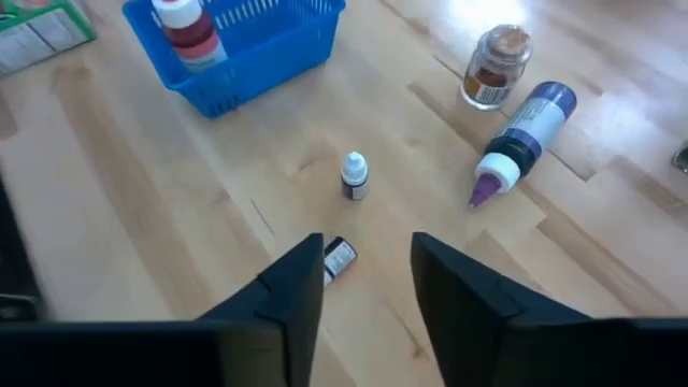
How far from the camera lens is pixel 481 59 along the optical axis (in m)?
0.26

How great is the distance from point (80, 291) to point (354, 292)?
188 mm

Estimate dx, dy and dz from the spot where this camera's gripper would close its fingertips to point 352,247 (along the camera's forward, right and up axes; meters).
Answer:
(0.123, -0.004, -0.018)

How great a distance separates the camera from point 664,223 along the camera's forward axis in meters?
0.25

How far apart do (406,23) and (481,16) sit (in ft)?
0.24

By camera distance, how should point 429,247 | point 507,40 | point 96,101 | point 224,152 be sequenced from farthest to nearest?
point 96,101, point 224,152, point 507,40, point 429,247

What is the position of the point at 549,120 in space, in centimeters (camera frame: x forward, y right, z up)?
(24.9, 14.9, 5.2)

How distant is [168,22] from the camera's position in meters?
0.23

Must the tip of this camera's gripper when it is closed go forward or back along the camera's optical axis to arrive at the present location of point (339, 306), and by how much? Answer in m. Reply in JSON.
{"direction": "forward", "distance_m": 0.120}

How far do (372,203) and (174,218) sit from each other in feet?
0.49

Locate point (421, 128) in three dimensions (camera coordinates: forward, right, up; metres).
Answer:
(0.289, 0.066, 0.053)

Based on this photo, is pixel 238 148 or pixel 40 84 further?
pixel 40 84

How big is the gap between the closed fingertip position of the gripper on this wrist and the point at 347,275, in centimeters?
13.4

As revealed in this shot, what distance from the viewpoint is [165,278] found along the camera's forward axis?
240 millimetres

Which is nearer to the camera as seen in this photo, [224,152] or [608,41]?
[224,152]

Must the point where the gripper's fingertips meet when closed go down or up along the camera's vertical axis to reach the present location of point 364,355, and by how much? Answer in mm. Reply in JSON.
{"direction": "down", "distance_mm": 82}

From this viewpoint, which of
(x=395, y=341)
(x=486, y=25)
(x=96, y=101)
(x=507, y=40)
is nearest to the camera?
(x=395, y=341)

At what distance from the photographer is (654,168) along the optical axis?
26.6 centimetres

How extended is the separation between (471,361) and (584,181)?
0.828 ft

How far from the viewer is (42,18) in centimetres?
31.2

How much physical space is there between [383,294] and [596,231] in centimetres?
15.9

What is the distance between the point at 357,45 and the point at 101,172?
24.9 cm

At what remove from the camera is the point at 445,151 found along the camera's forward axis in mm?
279

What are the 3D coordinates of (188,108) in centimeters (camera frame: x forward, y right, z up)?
(30.7, -13.5, 7.5)

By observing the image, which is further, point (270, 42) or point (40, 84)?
point (40, 84)

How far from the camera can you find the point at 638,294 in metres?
0.23

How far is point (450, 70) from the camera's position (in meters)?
0.32
